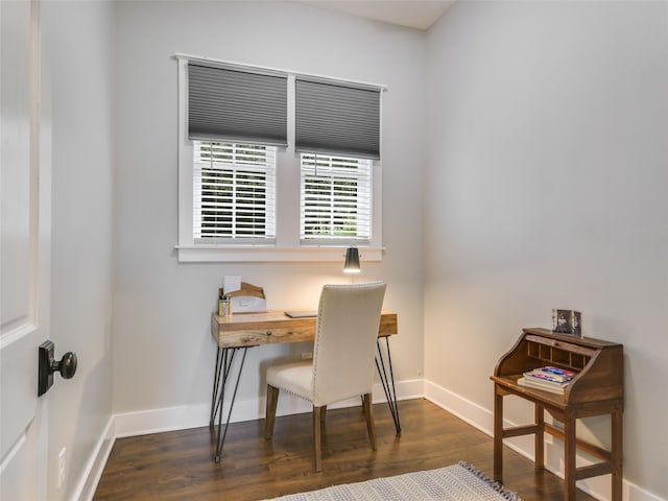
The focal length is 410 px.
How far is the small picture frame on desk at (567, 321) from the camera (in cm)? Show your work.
Edge pixels: (552, 322), (581, 322)
Actual span: about 15.1 cm
Span in pixels = 581 - 552 = 29 px
Depth = focal length * actual span / span in pixels = 410 * 15.1 / 29 = 213.5 cm
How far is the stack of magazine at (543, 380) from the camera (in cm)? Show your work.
Edge pixels: (523, 372), (570, 383)
Actual span: about 23.0 cm
Span in pixels = sqrt((570 - 523)^2 + (383 - 372)^2) = 48 px
Depth = focal length * actual span / span in pixels = 410 * 23.0 / 48 = 196.5 cm
